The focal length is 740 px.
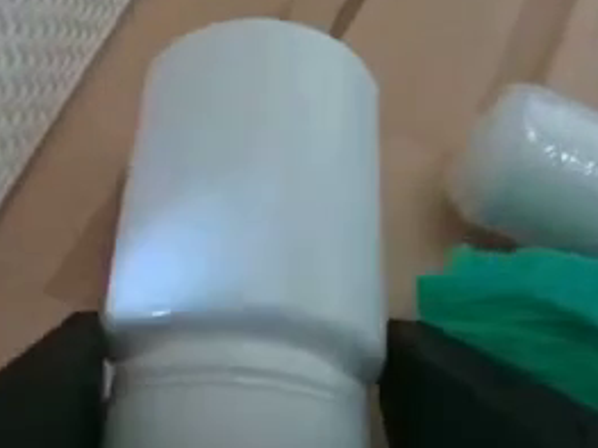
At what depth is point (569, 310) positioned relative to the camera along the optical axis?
121 mm

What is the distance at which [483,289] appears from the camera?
123 millimetres

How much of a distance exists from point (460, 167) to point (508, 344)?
0.034 metres

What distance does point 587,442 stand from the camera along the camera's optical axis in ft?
0.238

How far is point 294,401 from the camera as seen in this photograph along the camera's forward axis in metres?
0.088

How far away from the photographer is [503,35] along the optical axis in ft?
0.537

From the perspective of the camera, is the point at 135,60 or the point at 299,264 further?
the point at 135,60

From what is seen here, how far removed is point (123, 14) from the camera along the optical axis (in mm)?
154

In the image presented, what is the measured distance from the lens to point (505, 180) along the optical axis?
13.2 cm

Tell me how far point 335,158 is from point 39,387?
5.0 centimetres

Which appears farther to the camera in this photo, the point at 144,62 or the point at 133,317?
the point at 144,62

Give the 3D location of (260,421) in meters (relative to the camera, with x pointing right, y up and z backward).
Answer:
(-0.005, -0.023, -0.086)

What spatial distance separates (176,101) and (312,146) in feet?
0.070

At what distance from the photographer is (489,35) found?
0.163 m

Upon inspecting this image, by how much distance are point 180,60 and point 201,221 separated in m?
0.029

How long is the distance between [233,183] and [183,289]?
16mm

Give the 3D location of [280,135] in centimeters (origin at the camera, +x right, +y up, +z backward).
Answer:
(-0.3, 1.2, -10.1)

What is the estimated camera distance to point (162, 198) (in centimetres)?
9.9

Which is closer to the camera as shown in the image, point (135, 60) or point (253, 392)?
point (253, 392)

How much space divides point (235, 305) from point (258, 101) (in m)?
0.031

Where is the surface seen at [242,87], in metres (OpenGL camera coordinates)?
(-0.008, 0.019, -0.104)
